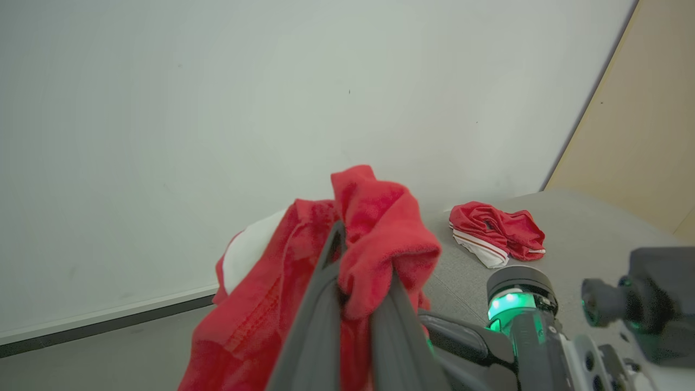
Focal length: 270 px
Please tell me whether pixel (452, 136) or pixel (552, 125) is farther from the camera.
Pixel (552, 125).
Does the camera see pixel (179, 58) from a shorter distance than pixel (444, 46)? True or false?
True.
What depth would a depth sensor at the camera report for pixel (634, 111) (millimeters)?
Roughly 1085 millimetres.
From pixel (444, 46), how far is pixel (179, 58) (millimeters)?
Roughly 673 millimetres.
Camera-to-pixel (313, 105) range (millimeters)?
Roughly 637 millimetres.
